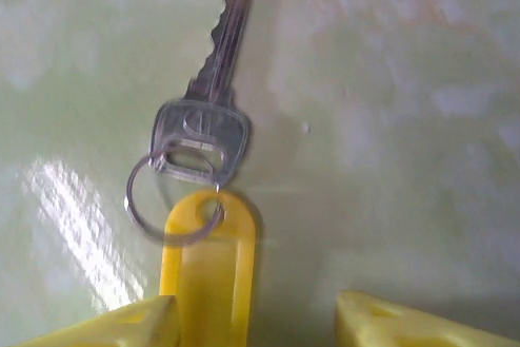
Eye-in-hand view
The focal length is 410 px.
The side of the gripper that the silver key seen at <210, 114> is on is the left.
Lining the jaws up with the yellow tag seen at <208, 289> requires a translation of one centimetre to the left and zero centimetres up.
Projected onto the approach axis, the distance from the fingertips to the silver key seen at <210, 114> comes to three centimetres.
